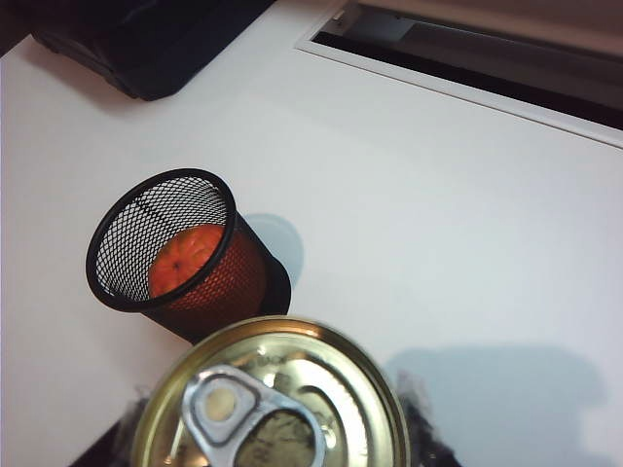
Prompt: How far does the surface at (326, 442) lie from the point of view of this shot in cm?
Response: 8.8 centimeters

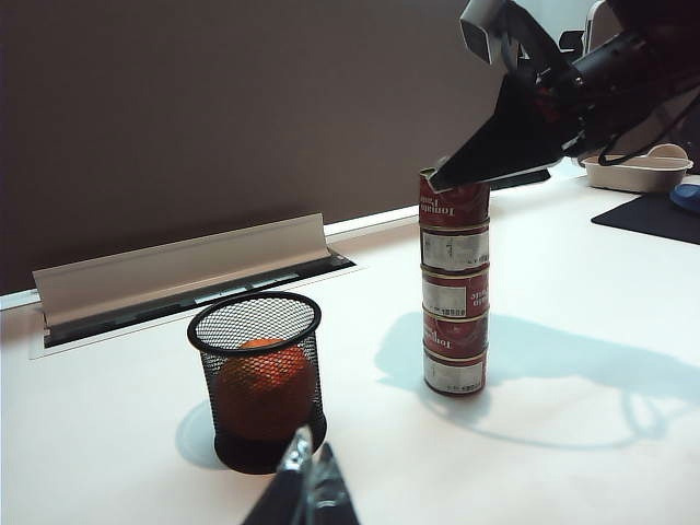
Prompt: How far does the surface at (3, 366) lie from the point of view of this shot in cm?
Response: 48.4 centimeters

